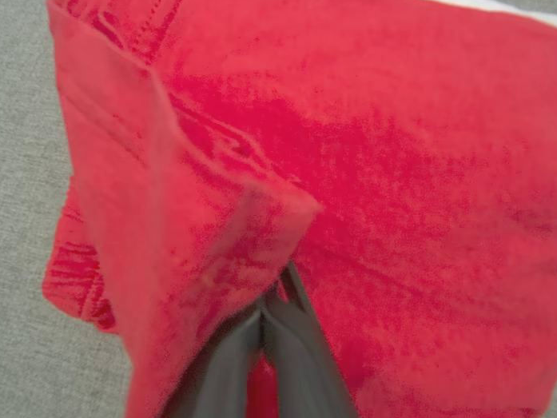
How much farther from the viewer is pixel x=11, y=111 than pixel x=381, y=35? Tell me briefly.
Compared with pixel x=381, y=35, pixel x=11, y=111 is farther from the lens by 4.8 cm.
How much farther from the viewer is pixel x=37, y=247 than pixel x=225, y=17? Tell me briefly.
Compared with pixel x=225, y=17, pixel x=37, y=247 is farther from the lens by 2.5 cm.
Please give distance of pixel x=245, y=65 from pixel x=225, y=17. Tell me briefly.
Between pixel x=245, y=65 and pixel x=225, y=17, the distance is 1.8 cm.
Tell me the distance from the viewpoint to pixel x=245, y=65. Tell me briefly.
The z-distance from the camera to pixel x=245, y=65 is 11.7 cm.
